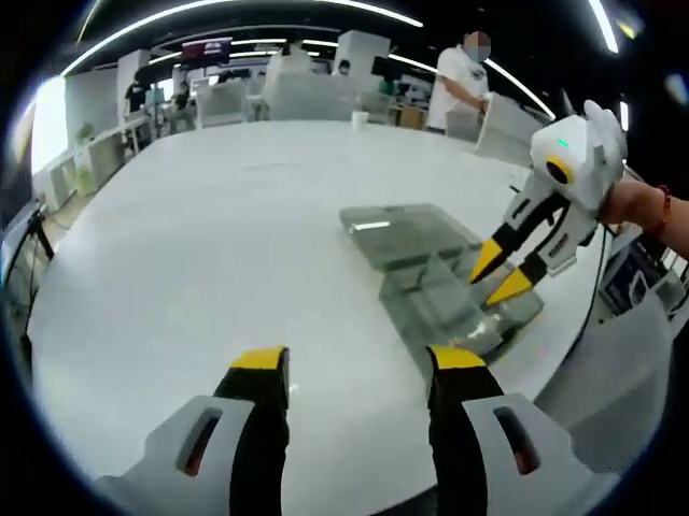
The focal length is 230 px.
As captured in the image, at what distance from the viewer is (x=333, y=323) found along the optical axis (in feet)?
0.68

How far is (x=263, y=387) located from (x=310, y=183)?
0.39 m

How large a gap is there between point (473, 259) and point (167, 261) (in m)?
0.39

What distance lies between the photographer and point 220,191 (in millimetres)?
356

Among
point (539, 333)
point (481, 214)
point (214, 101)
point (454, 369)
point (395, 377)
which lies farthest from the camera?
point (214, 101)

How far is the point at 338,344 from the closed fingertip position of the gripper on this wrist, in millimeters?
74

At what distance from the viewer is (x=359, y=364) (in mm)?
178

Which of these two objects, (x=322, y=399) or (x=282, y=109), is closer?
(x=322, y=399)

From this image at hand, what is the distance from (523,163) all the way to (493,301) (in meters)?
1.55

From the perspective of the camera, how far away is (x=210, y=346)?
0.532 ft

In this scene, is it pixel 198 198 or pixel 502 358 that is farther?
pixel 198 198

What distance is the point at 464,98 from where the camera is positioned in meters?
1.12

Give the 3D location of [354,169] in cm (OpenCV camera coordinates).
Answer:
(0.1, -18.5, 49.9)

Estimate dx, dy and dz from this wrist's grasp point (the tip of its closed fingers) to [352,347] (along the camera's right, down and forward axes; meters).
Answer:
(0.001, 0.035, 0.065)

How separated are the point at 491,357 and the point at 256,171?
0.51 m

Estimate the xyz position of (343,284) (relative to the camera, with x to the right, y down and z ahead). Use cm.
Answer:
(-1.1, 3.6, 24.5)

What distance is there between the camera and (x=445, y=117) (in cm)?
127.4

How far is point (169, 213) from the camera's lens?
11.44 inches

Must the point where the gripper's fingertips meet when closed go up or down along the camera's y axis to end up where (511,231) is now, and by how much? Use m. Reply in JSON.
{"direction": "up", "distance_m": 0.068}

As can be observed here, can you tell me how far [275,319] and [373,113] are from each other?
118.01 inches

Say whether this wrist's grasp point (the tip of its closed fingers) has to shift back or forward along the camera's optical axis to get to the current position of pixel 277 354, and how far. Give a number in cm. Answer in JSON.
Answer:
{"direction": "back", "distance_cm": 3.5}

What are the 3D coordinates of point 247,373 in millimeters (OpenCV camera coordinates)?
(-43, 49, 74)

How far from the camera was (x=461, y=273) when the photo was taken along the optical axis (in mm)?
256

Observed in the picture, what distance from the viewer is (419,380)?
0.560 feet

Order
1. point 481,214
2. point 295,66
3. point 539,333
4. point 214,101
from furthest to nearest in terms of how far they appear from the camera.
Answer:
point 295,66 → point 214,101 → point 481,214 → point 539,333

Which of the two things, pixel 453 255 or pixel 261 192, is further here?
pixel 261 192

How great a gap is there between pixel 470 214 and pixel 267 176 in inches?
16.45
